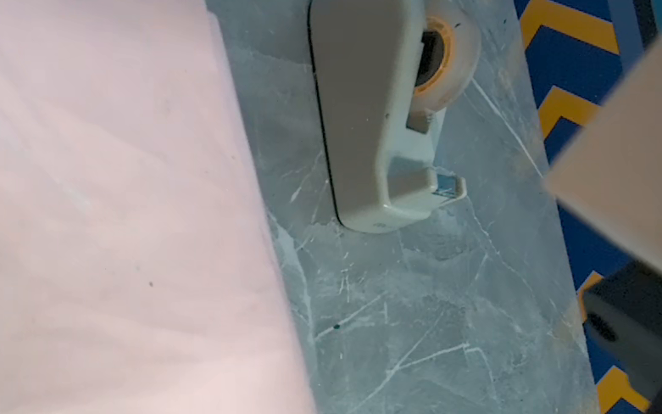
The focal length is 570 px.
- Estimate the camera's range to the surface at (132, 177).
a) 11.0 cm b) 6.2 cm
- a
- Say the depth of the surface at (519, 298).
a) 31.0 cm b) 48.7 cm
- b
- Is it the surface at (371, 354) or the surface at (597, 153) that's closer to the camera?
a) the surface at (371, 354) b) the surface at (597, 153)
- b
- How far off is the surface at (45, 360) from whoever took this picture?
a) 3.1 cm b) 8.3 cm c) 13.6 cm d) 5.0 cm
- b
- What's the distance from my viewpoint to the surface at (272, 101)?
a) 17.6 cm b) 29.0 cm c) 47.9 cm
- b
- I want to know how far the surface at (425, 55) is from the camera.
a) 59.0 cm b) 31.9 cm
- b
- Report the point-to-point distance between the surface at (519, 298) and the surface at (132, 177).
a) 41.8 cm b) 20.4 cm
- a
